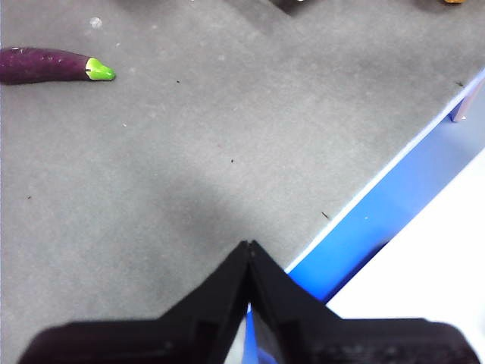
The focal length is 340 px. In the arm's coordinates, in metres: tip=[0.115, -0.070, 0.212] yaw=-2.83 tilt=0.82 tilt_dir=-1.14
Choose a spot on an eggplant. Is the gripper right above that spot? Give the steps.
Eggplant: at (23, 64)
Spot straight below the gripper: (280, 315)
Offset right in the picture ≈ -0.298 m
Offset up in the picture ≈ 0.286 m
Picture right, in the arm's axes = (cos(yaw), sin(yaw)) = (cos(-2.83), sin(-2.83)) = (-0.952, -0.307)
Picture up, in the arm's axes = (-sin(yaw), cos(yaw)) = (0.307, -0.952)
Move = offset right × picture right + offset up × picture up = -0.298 × (-0.952, -0.307) + 0.286 × (0.307, -0.952) = (0.371, -0.181) m
New position = tip + move = (0.115, -0.070) + (0.371, -0.181) = (0.486, -0.251) m
Distance to move = √(0.371² + (-0.181)²) = 0.413 m
Lined up (within 0.02 m)? 0.413 ≥ 0.02, so no
